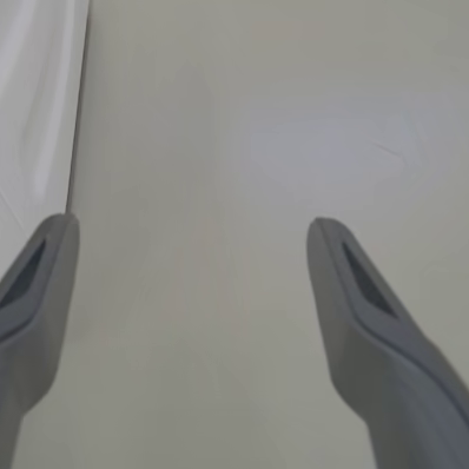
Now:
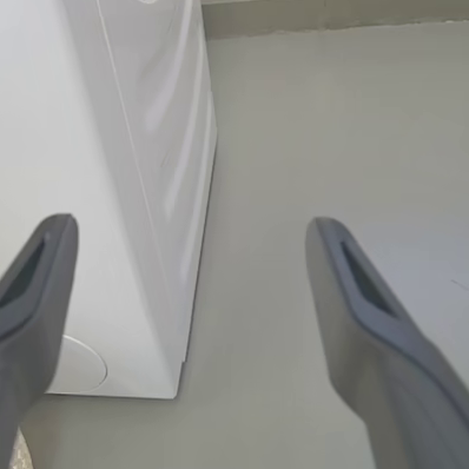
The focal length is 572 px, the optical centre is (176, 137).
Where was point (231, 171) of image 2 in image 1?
[108, 38]
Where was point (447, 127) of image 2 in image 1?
out of view
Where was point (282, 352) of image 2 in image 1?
[176, 258]
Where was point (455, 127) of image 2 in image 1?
out of view
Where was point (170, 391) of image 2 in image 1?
hidden
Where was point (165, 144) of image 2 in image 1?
out of view
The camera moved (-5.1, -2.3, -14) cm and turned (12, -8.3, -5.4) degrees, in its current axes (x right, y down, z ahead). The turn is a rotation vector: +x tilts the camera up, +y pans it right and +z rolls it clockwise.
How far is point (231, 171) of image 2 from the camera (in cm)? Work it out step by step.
Same point in image 1: (108, 38)
Lens distortion: small
Without the rotation = (108, 38) rotated by (-12, 8.3, 5.4) degrees = (196, 157)
Disparity in x = 196 - 231 = -35 px
Pixels from centre = 196 - 176 = 20 px
Depth = (focal length * move right - pixels from centre * move ahead) / disparity = (572 * (-5.1) - 20 * (-14)) / (-35) = (-2917.2 - (-280)) / (-35) = -2637.2 / (-35) = 75.3 cm
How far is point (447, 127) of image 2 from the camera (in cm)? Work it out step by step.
Same point in image 1: out of view, so can't triangulate
Estimated depth ~ 75.2 cm
